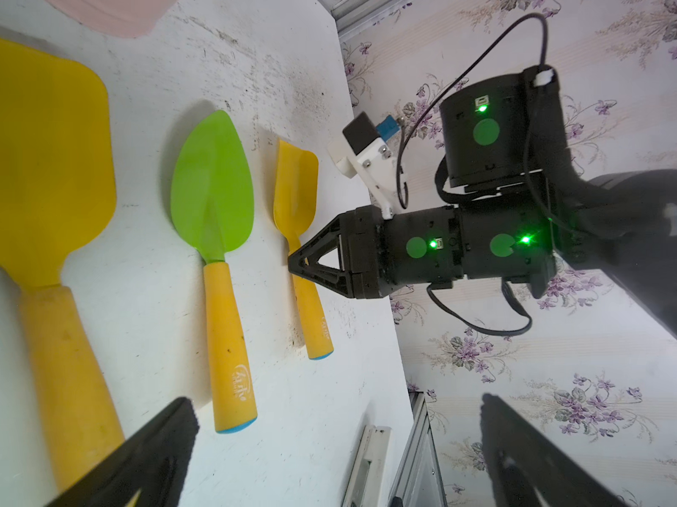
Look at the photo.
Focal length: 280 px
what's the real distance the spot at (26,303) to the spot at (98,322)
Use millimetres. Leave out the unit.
32

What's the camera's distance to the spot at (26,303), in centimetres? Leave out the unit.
12.7

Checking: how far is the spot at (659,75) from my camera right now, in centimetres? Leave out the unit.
39.5

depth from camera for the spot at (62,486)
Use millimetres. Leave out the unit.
121

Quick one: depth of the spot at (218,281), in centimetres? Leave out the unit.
20.2

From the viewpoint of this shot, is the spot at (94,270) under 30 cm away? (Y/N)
Y

